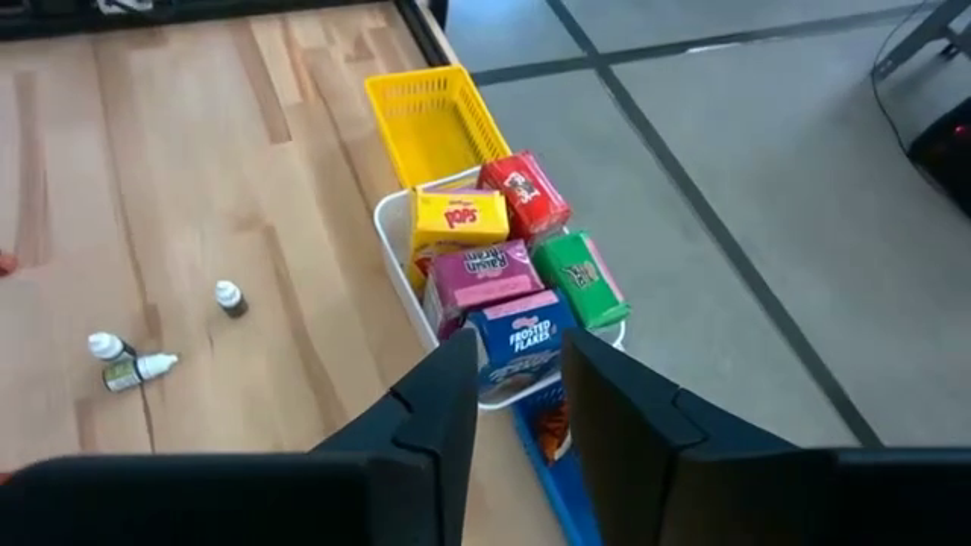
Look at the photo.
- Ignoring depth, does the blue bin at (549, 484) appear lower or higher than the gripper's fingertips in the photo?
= lower
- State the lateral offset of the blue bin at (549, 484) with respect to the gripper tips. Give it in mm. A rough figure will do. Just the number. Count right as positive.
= 41
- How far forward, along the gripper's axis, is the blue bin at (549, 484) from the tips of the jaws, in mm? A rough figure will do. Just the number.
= 203
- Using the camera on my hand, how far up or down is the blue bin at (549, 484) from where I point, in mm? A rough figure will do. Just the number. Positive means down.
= 236
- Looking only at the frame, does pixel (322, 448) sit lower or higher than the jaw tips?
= lower
